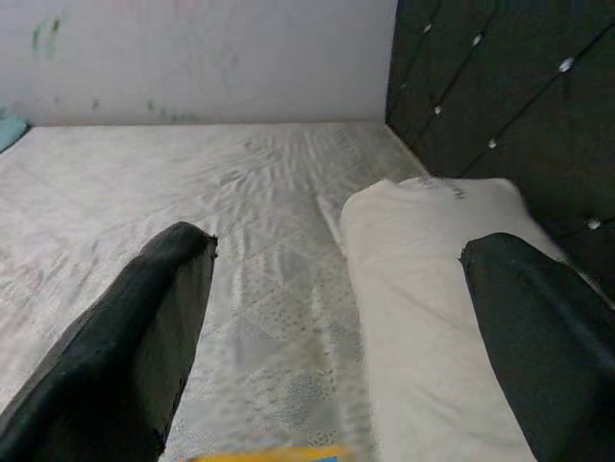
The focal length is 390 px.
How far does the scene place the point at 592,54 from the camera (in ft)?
1.814

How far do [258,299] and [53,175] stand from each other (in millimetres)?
748

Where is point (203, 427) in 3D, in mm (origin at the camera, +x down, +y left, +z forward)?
(247, 128, 488)

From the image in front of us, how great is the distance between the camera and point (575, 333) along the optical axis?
0.064 m

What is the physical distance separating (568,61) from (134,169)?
1001 mm

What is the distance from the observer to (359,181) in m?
1.041

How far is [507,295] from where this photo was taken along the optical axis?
8.3 centimetres

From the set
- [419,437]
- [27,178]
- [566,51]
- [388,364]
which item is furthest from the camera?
[27,178]

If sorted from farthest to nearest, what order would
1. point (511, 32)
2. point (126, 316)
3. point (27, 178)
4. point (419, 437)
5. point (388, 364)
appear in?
point (27, 178), point (511, 32), point (388, 364), point (419, 437), point (126, 316)

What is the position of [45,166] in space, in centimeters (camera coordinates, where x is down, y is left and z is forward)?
(-17.5, 73.0, 110.0)

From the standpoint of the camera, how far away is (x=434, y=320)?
45.0 cm

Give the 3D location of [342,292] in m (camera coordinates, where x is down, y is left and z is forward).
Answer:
(0.113, -0.064, 0.702)

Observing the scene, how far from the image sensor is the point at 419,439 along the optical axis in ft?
1.255

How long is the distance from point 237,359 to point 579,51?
670 mm

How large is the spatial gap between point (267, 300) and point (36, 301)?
38.5cm

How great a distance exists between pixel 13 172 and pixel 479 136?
118.3 centimetres

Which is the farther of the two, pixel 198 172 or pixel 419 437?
pixel 198 172

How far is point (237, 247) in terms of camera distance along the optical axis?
794 mm

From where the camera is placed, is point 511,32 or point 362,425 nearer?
point 362,425

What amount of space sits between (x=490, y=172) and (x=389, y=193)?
0.242 m

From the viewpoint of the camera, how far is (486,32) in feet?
2.582

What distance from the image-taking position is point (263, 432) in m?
0.486

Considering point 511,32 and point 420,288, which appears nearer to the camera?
point 420,288
